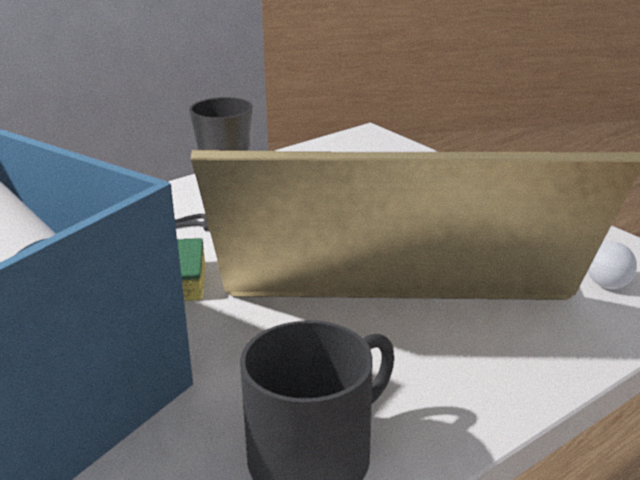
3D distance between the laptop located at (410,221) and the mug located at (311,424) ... 19.9 cm.
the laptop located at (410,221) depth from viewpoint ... 61.2 cm.
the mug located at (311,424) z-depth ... 47.6 cm.
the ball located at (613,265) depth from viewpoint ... 70.1 cm.
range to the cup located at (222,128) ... 87.8 cm.
